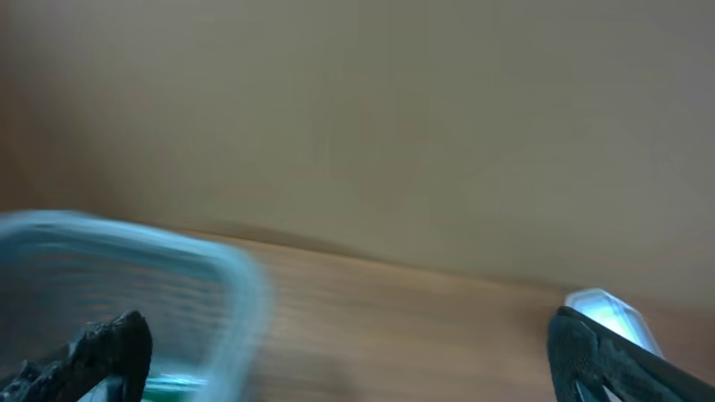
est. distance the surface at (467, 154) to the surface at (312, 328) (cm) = 36.8
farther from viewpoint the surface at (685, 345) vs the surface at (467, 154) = surface at (685, 345)
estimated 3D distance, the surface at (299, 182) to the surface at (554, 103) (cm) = 37.8
